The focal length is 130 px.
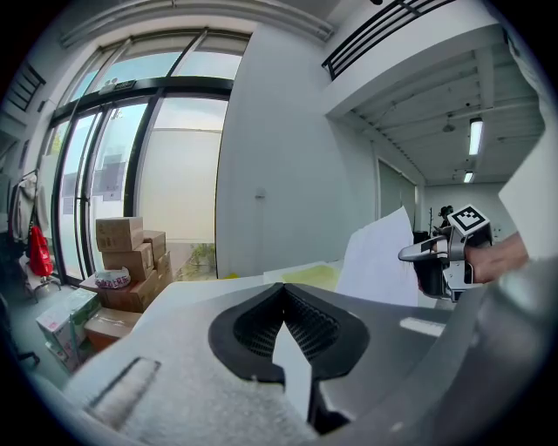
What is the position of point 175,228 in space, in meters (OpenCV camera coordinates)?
(-1.081, 0.092, 1.129)

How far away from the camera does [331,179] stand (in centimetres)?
147.1

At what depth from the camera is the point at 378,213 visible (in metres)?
1.926

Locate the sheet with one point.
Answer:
(380, 257)

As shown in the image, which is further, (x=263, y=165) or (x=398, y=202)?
(x=398, y=202)

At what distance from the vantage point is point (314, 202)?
137.7 cm

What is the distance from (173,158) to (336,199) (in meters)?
1.879

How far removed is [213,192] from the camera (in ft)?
4.175

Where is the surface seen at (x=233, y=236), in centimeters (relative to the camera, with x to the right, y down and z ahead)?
(-40.5, 14.1, 105.6)

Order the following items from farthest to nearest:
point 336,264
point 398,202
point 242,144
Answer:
1. point 398,202
2. point 242,144
3. point 336,264

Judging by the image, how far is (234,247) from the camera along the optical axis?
3.495 ft

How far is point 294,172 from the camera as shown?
1.264 meters

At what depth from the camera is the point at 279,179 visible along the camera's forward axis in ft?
3.944

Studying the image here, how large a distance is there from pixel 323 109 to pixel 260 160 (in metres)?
1.224

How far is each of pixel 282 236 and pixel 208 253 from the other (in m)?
0.809

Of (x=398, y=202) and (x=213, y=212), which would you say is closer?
(x=213, y=212)

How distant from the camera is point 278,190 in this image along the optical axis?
1.205 metres

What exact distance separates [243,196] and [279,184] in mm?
352
